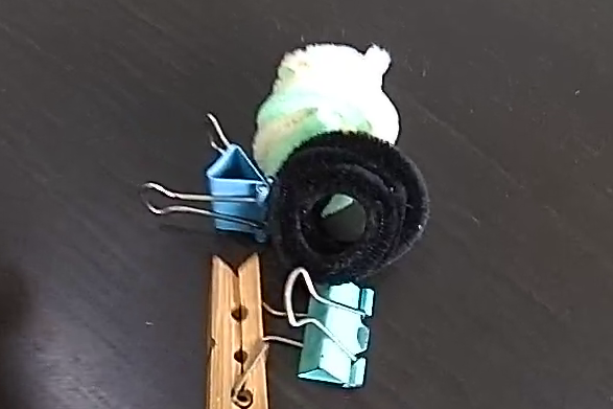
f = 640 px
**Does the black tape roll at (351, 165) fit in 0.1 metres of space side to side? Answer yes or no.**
Yes.

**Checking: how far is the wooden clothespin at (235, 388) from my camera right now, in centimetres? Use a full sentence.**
From the viewpoint of this photo, the wooden clothespin at (235, 388) is 13.2 centimetres away.

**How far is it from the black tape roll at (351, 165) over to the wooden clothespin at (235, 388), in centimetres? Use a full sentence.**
A string stretched from the black tape roll at (351, 165) to the wooden clothespin at (235, 388) would measure 5.6 centimetres.

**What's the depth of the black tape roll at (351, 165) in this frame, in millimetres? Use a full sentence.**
The range from the camera to the black tape roll at (351, 165) is 143 millimetres.

